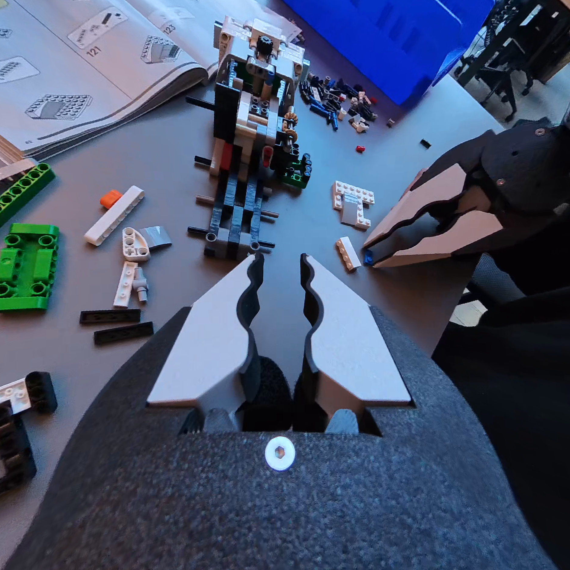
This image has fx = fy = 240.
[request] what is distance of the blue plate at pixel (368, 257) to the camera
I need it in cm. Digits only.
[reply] 24.0
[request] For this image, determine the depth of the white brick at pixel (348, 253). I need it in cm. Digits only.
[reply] 22.9
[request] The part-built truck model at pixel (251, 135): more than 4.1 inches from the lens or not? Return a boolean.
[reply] true
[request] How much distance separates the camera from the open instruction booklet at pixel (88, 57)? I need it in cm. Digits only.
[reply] 20.9
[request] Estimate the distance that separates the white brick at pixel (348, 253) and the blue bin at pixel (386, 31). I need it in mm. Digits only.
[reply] 326
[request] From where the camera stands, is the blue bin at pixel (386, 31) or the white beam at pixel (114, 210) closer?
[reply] white beam
